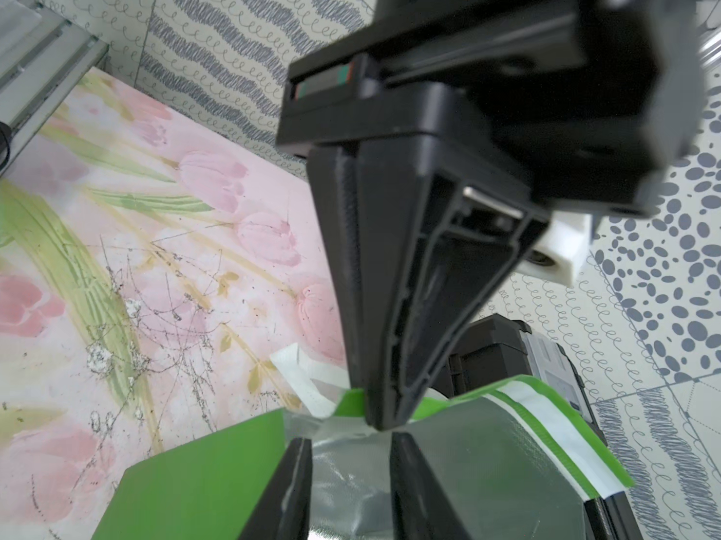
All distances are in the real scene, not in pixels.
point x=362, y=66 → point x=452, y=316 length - 7.0 centimeters
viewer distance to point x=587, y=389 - 52.2 centimeters
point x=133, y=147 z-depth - 39.5 centimeters
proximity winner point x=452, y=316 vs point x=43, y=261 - point x=452, y=316
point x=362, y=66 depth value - 7.6 centimeters
